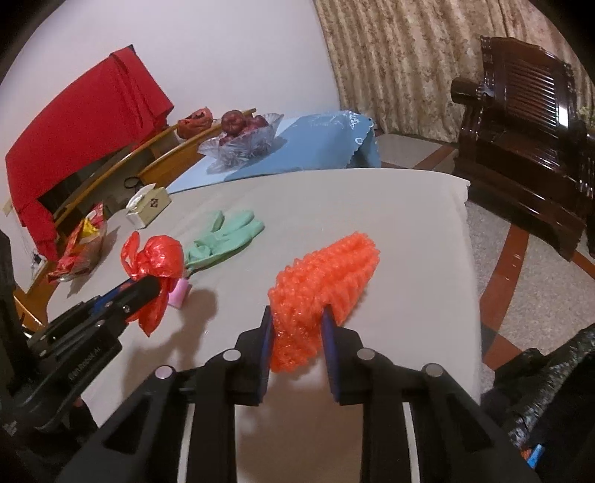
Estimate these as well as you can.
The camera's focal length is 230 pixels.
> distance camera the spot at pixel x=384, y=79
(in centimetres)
It's roughly 147.9 centimetres from the lens.
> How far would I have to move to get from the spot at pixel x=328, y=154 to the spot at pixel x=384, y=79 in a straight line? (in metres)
About 1.759 metres, straight-line.
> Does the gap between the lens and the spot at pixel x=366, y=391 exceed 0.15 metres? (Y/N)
N
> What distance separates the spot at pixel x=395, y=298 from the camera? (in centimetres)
Roughly 19.1 centimetres from the viewpoint.
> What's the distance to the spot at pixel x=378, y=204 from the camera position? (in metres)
The depth is 0.289 metres.
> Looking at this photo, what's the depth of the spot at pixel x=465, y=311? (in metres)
Close to 0.156 metres.
